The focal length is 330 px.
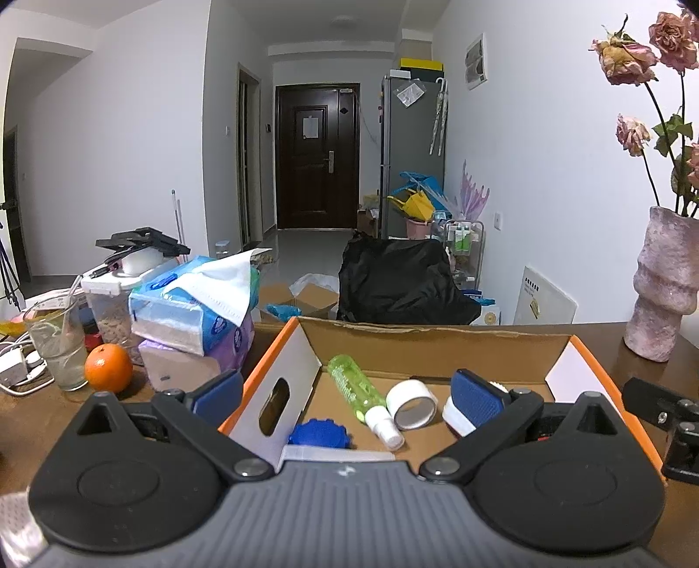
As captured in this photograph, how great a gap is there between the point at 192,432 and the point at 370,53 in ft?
15.613

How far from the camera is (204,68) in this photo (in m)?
1.939

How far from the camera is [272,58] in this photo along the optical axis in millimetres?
3603

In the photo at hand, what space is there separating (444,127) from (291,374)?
9.300 ft

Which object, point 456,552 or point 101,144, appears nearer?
point 456,552

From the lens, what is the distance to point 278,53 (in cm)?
346.6

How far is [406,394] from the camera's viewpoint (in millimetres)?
277

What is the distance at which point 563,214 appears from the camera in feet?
3.348

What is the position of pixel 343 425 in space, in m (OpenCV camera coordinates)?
(-0.005, 0.129, 0.299)

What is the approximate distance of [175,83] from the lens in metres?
1.952

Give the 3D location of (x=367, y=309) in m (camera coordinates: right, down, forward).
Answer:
(0.080, 0.073, 1.364)

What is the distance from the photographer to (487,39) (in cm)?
141.5

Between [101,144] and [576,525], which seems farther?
[101,144]

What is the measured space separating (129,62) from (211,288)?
304.5 cm

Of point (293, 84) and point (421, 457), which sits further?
point (293, 84)

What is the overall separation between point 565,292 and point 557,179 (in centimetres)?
44.4

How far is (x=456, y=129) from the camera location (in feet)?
7.432
